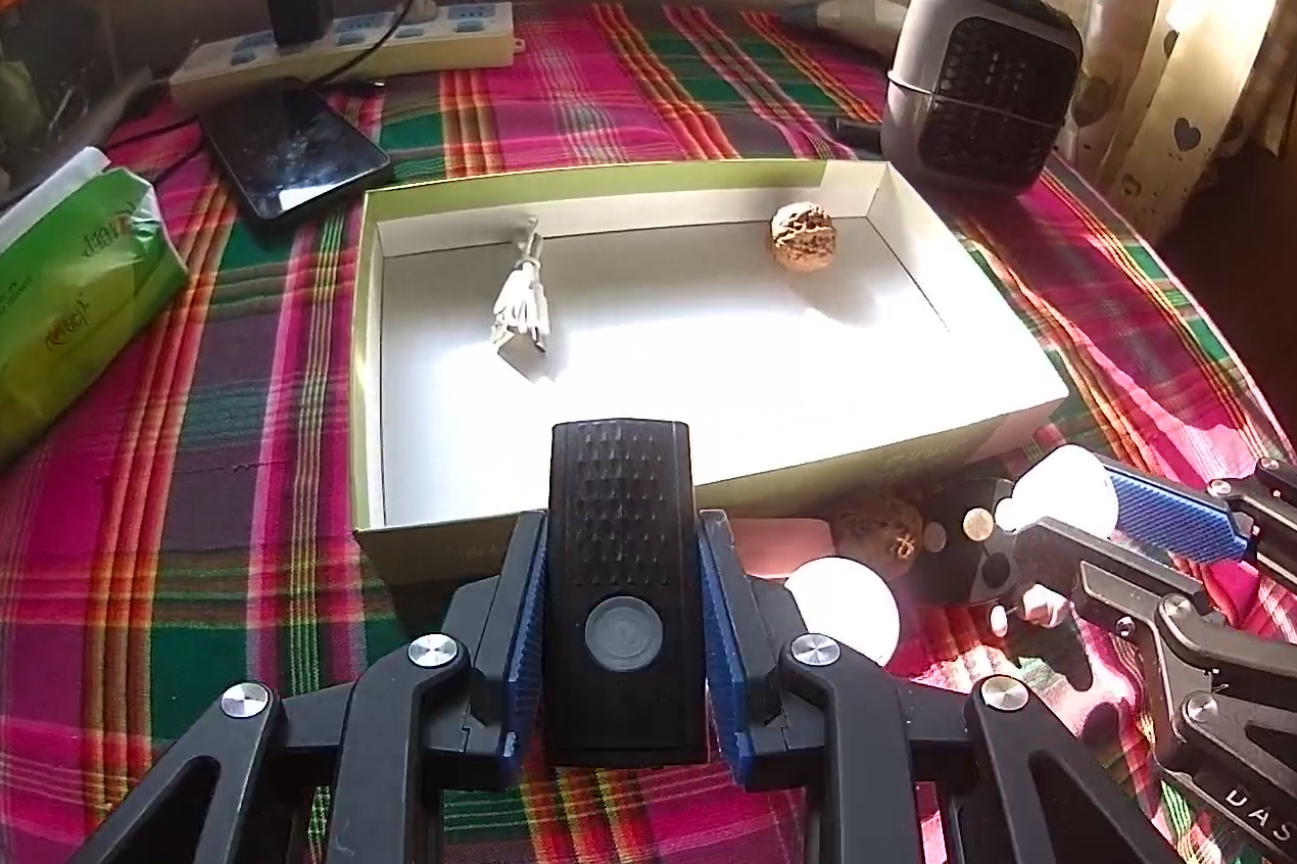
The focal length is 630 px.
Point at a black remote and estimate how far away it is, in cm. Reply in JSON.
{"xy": [624, 585], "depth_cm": 10.3}
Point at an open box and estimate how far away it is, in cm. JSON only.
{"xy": [979, 427], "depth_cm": 18.3}
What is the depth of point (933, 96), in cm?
28.9
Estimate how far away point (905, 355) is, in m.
0.24
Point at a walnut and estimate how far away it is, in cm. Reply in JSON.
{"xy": [803, 235], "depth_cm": 25.1}
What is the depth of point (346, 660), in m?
0.15
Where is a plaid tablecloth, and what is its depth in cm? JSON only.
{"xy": [111, 595], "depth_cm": 14.8}
